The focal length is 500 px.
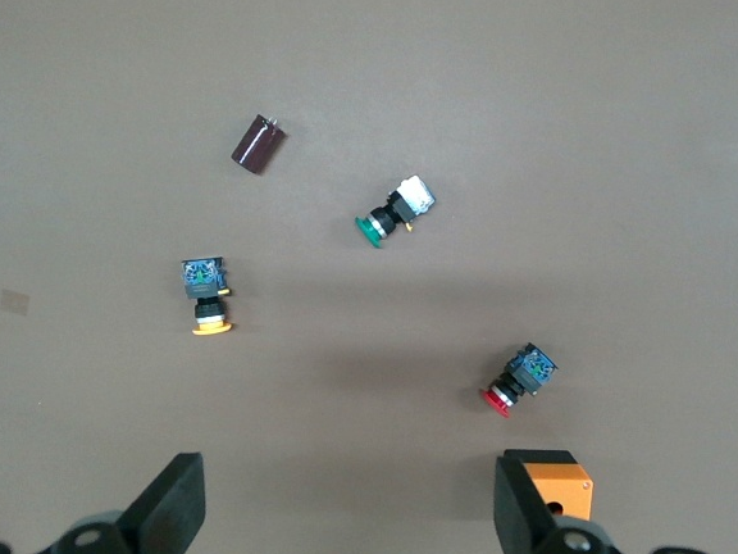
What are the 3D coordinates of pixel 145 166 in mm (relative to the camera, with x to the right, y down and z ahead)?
(-231, -114, 520)

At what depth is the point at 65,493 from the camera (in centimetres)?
57.8

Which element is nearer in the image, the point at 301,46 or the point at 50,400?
the point at 301,46

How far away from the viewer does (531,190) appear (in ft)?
1.671

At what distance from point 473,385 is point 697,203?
0.304m

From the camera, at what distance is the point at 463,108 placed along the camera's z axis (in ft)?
1.639

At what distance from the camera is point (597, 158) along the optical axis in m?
0.502

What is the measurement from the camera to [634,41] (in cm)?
48.4

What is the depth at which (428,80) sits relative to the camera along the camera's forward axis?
49.7 cm

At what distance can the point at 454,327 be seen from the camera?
534mm

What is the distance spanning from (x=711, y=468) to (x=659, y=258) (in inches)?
10.11

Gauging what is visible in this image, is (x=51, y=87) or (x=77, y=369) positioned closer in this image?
(x=51, y=87)

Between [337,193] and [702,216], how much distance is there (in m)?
0.384

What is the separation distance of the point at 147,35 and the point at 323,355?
37.0 cm

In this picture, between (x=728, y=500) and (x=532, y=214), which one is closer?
(x=532, y=214)

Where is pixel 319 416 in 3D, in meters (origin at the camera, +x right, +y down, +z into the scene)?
(-0.055, 0.156, 0.554)

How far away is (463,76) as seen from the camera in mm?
495

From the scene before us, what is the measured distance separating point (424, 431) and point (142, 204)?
390mm

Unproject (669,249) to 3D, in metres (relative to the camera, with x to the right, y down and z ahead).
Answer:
(0.319, -0.029, 0.513)

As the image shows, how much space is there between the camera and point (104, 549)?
104 mm

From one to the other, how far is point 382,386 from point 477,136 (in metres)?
0.284
